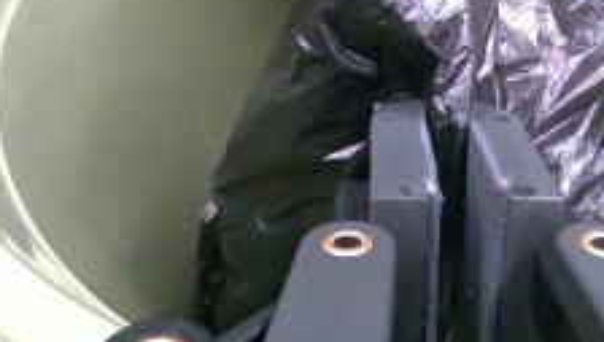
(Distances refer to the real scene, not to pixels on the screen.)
How much distance lies between pixel 527,92 and pixel 359,55, point to point? Reply in plain English. Somewhere around 3.0 centimeters.
How much farther off is pixel 527,68 than pixel 527,254? Reply in plain English. Something like 2.2 centimeters.
Between pixel 578,127 and pixel 527,68, what's the distance? Reply in plain English. It's about 1.3 centimeters.
Who's farther from the camera here, pixel 581,187 or pixel 572,319? Reply in plain English. Pixel 581,187 is the more distant one.
Pixel 581,187 is how far from pixel 572,319? Reply in plain English. My estimate is 3.8 centimeters.
From this vantage point, how far off is pixel 359,55? Reply in plain English. Estimated at 10.5 centimeters.
From where this photo was taken, how far away is pixel 527,92? Reply in plain English. It's roughly 9.3 centimeters from the lens.
